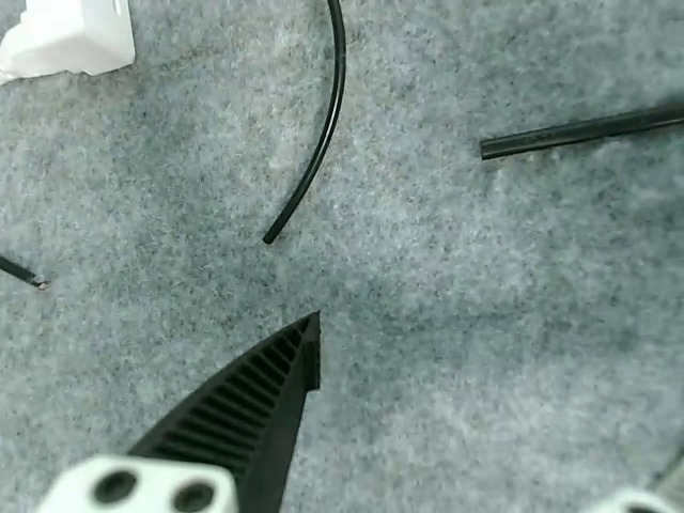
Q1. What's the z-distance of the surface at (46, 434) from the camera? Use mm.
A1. 185 mm

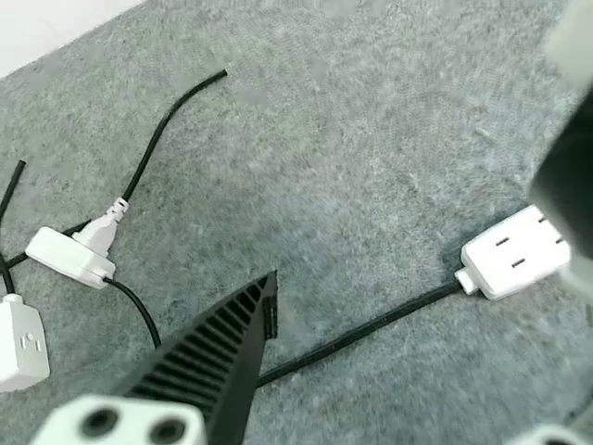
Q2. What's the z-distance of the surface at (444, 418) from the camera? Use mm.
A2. 191 mm

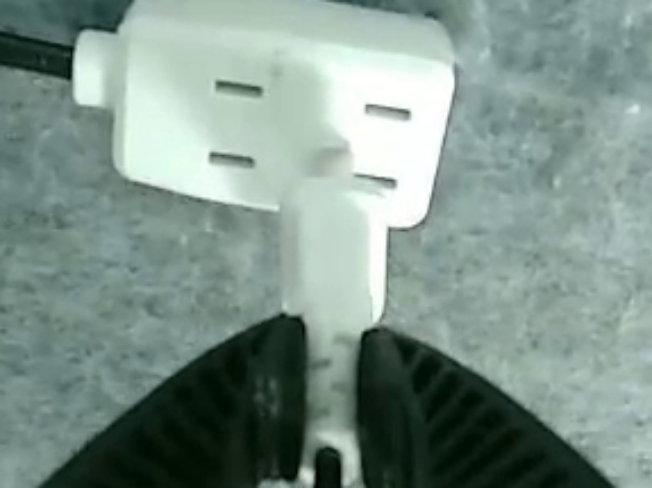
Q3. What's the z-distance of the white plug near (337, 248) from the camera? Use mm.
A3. 134 mm

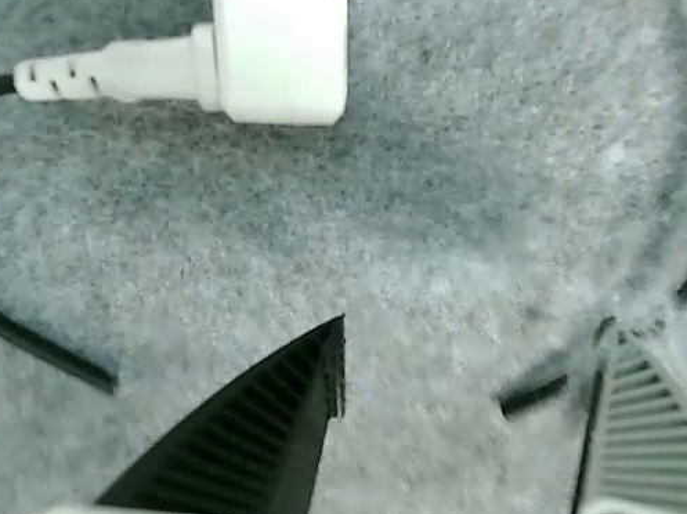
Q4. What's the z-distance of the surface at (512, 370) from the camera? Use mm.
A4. 148 mm

